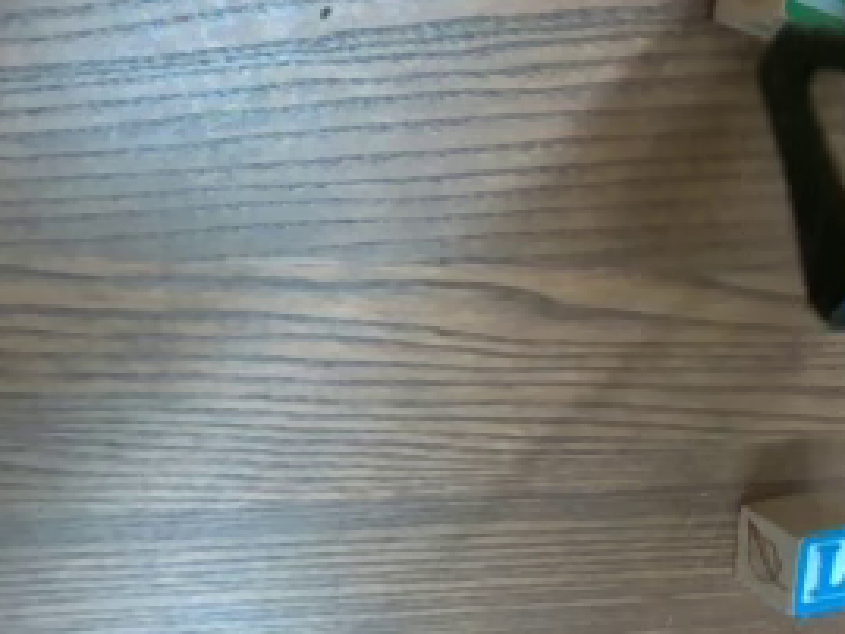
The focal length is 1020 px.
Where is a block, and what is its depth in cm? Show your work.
Position in the image: (802, 541)
Opposite edges: (807, 497), (807, 616)
Apparent size = 616 − 497 = 119 px
Physical size ≈ 4.1 cm
Depth = focal length × physical size ÷ apparent size = 1020 × 4.1 ÷ 119 = 35.1 cm
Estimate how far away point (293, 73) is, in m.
0.27
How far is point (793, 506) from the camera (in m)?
0.35
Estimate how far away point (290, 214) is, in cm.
27.8
